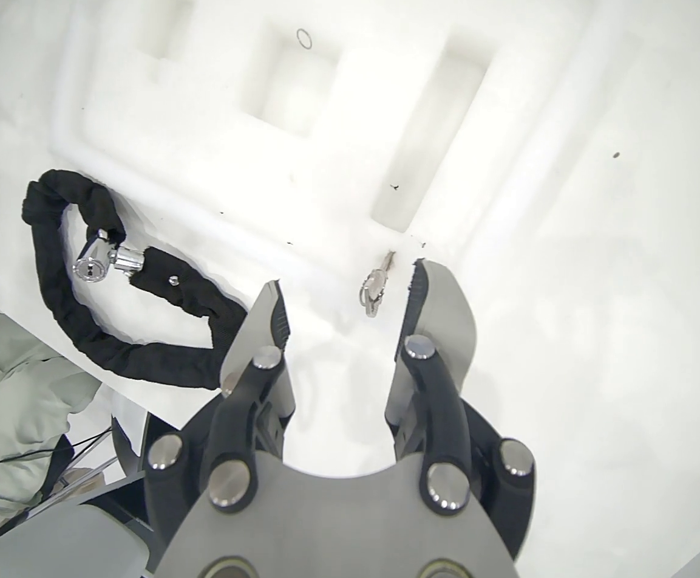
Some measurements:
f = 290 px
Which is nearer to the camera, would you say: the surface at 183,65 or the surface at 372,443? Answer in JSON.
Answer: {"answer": "surface at 183,65"}
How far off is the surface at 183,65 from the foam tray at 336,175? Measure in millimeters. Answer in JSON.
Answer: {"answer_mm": 120}
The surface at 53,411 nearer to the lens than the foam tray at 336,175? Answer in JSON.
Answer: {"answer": false}
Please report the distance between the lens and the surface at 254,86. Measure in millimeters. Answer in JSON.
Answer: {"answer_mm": 165}
